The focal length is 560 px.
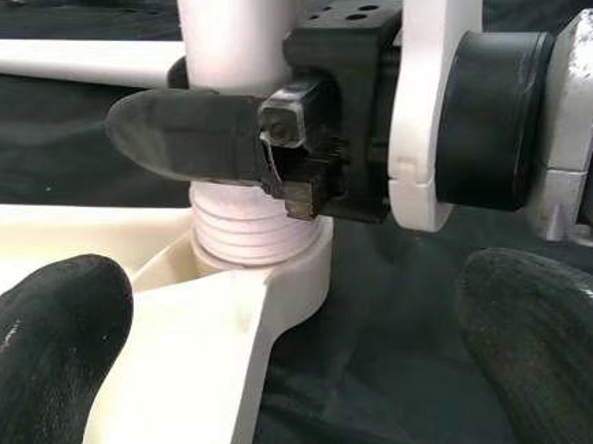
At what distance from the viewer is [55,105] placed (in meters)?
0.395

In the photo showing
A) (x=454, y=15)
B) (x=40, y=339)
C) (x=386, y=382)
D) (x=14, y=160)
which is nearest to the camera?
(x=40, y=339)

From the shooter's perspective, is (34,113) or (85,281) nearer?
(85,281)

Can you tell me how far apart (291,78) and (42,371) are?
12.1cm

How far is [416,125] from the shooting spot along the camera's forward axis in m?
0.136

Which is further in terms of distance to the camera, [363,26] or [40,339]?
[363,26]

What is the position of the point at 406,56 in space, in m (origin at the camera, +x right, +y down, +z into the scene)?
(0.026, -0.039, 0.136)

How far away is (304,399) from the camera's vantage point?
0.207m

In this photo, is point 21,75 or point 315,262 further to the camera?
point 21,75

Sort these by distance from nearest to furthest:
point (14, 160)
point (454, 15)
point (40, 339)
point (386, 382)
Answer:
point (40, 339)
point (454, 15)
point (386, 382)
point (14, 160)

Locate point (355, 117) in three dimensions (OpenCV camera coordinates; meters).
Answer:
(0.015, -0.027, 0.149)

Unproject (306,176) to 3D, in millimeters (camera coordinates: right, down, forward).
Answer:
(2, -13, 154)

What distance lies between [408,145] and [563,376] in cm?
7.6

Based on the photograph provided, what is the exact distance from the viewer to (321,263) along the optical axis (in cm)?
21.9

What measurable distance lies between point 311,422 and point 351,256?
8.7cm

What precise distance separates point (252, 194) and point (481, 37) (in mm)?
81

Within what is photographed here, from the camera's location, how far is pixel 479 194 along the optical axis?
5.55 inches

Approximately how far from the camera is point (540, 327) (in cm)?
7.9

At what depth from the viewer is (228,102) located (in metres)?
0.158

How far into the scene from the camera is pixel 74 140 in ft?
1.170

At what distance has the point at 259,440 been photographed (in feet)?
0.642

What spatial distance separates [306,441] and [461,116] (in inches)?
4.87
